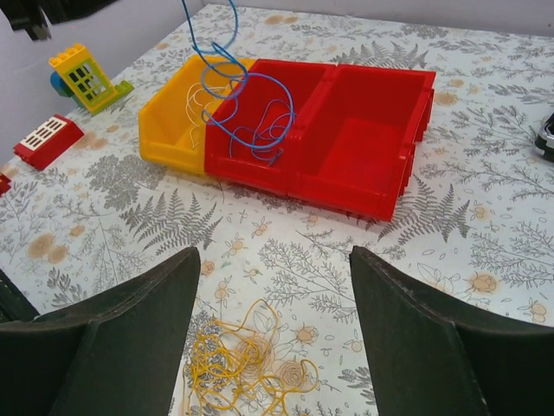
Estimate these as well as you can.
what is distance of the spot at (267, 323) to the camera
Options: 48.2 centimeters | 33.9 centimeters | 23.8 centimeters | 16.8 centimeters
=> 33.9 centimeters
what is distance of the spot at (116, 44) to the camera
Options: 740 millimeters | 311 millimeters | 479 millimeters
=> 740 millimeters
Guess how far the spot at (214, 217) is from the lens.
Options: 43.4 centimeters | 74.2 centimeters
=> 43.4 centimeters
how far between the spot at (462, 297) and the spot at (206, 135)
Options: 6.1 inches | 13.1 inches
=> 13.1 inches
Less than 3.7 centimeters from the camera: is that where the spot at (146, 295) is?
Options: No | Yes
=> No
